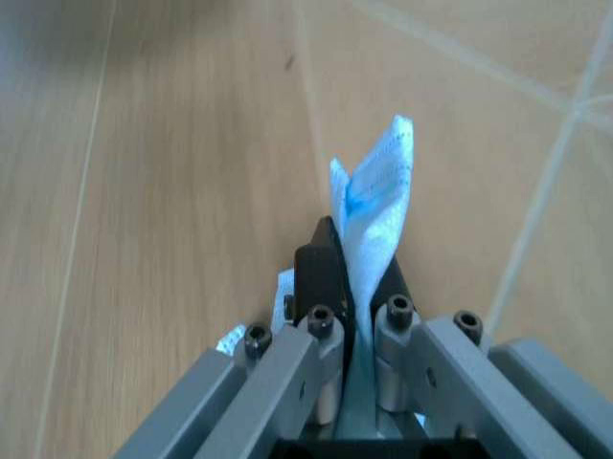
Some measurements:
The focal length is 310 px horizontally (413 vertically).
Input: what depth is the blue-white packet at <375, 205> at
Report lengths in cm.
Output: Approximately 11.5 cm.
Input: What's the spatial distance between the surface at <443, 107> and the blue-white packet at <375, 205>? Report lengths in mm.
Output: approx 89 mm
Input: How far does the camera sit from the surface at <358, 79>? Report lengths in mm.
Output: Roughly 184 mm.
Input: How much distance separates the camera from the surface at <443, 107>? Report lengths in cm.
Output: It's 17.2 cm away.
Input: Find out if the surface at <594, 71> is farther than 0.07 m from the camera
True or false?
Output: true
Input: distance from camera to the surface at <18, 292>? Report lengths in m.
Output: Its depth is about 0.160 m.
